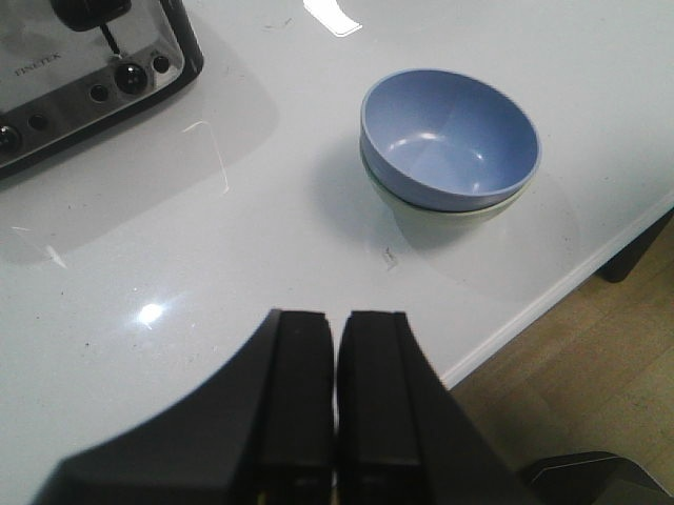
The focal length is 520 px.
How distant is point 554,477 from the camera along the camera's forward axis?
975 millimetres

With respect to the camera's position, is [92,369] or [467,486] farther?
[92,369]

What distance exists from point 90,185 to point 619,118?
1.560ft

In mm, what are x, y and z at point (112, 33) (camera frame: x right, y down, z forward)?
(-186, -162, 430)

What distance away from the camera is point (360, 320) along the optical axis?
11.1 cm

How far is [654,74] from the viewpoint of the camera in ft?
1.60

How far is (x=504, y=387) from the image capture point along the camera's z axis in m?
1.12

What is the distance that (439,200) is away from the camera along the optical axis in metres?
0.34

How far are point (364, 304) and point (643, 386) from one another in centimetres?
99.1

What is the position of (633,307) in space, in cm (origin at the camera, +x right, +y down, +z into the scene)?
(67.6, 18.0, 119.2)

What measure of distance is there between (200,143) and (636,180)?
0.38m

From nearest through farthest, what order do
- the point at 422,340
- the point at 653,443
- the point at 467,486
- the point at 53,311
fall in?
1. the point at 467,486
2. the point at 422,340
3. the point at 53,311
4. the point at 653,443

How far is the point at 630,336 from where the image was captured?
1.16 meters

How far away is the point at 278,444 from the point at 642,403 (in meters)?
1.24

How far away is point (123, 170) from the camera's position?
1.536ft

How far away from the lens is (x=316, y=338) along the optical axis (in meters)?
0.10

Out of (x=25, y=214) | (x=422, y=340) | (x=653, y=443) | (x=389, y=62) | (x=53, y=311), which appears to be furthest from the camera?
(x=653, y=443)

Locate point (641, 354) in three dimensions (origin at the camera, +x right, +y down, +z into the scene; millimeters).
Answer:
(664, 273, 1137)

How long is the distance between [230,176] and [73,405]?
0.21 metres

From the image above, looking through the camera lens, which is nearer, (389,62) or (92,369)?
(92,369)

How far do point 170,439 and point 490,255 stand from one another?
0.36 metres

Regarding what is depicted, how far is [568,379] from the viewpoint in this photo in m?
1.12

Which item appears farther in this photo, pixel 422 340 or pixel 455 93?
pixel 455 93
